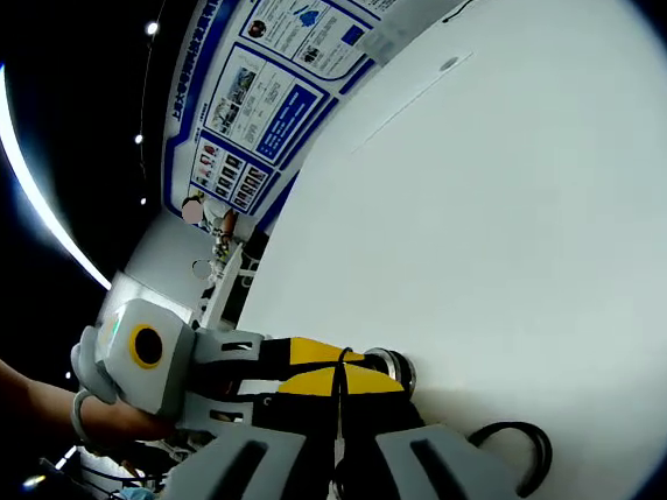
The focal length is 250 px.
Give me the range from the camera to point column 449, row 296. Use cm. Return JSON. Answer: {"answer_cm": 14.0}
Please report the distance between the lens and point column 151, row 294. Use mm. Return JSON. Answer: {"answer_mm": 3491}
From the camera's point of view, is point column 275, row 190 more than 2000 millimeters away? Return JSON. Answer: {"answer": true}
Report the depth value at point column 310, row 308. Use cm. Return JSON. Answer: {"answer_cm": 29.5}
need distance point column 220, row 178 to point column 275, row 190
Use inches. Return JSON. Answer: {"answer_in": 33.6}
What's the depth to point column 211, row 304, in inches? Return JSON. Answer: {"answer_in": 84.6}
